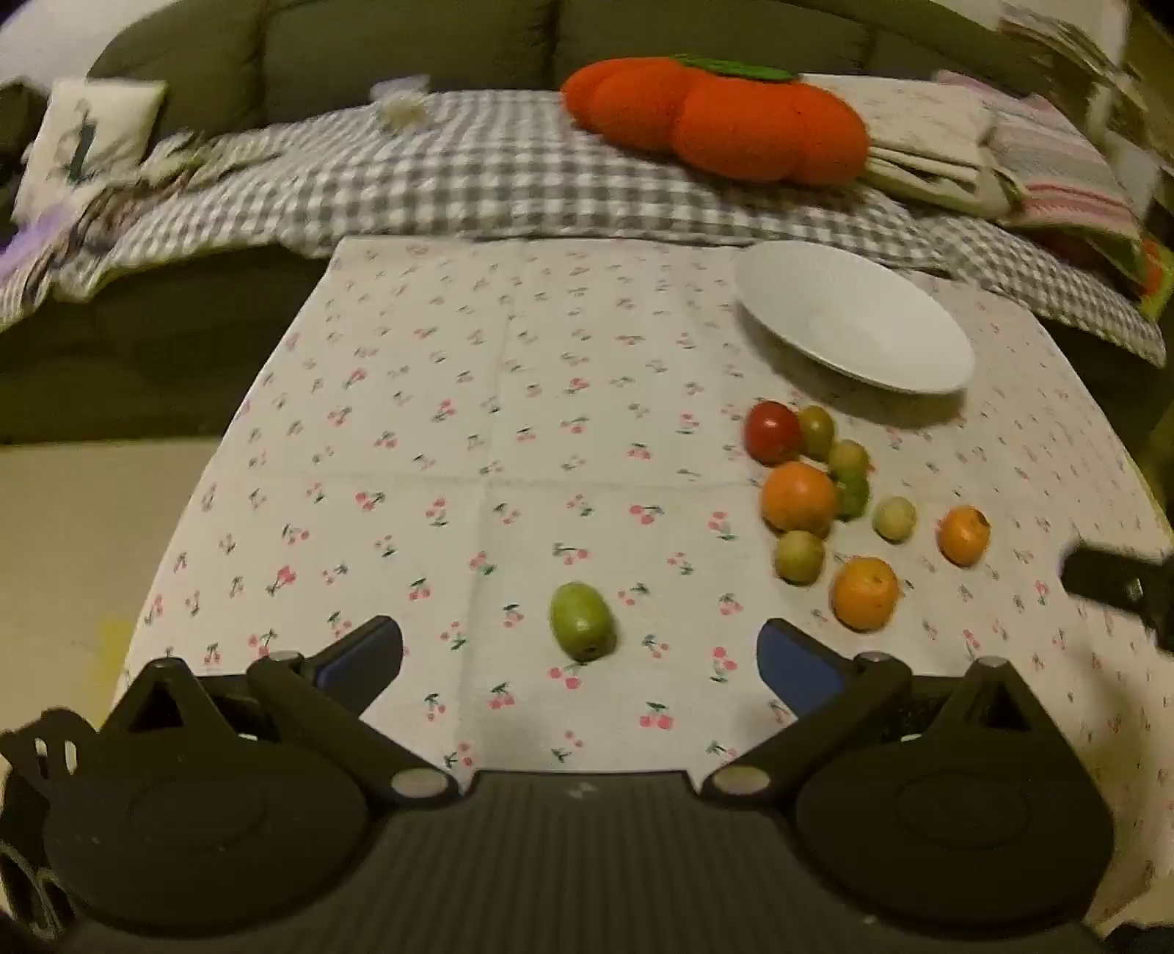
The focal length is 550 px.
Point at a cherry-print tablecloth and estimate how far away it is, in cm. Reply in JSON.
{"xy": [478, 456], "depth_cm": 31.1}
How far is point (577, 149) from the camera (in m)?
0.49
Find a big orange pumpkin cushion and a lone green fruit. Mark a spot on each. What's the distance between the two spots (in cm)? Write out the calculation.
Big orange pumpkin cushion: at (720, 122), depth ≈ 41.7 cm
Lone green fruit: at (584, 621), depth ≈ 22.7 cm
Offset in the image plane ≈ 42.5 cm
Depth offset = 41.7 - 22.7 = 19.0 cm
Straight-line distance = sqrt(offset in the image plane^2 + depth offset^2) = sqrt(42.5^2 + 19.0^2) = 46.6 cm
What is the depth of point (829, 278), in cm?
42.9
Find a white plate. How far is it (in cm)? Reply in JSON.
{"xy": [859, 323], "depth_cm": 41.6}
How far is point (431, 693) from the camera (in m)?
0.22
